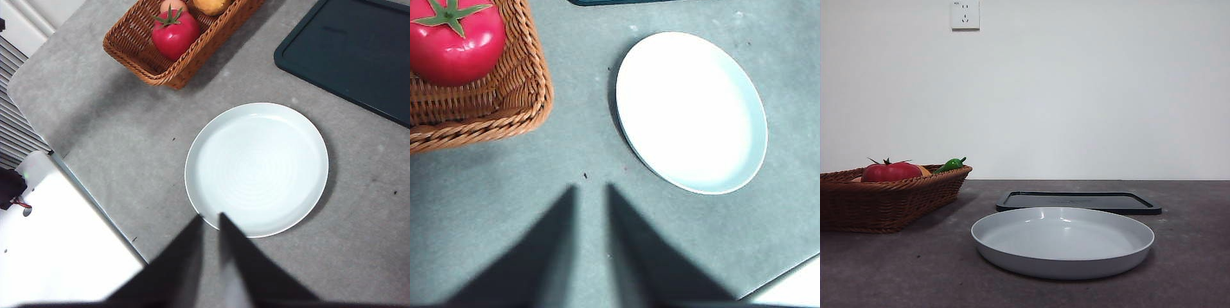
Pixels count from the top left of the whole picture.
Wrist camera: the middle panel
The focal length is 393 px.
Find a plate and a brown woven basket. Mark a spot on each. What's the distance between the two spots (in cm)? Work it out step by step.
Plate: pixel (691, 111), depth ≈ 44.2 cm
Brown woven basket: pixel (522, 78), depth ≈ 33.6 cm
Gap in the image plane ≈ 17.4 cm
Depth gap = 44.2 − 33.6 = 10.6 cm
Distance = √(gap in the image plane² + depth gap²) = √(17.4² + 10.6²) = 20.4 cm
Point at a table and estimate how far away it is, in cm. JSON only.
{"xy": [569, 144], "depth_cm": 37.7}
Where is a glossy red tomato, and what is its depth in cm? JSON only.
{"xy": [451, 41], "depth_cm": 29.1}
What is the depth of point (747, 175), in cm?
42.4
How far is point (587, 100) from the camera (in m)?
0.404
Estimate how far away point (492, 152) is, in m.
0.348
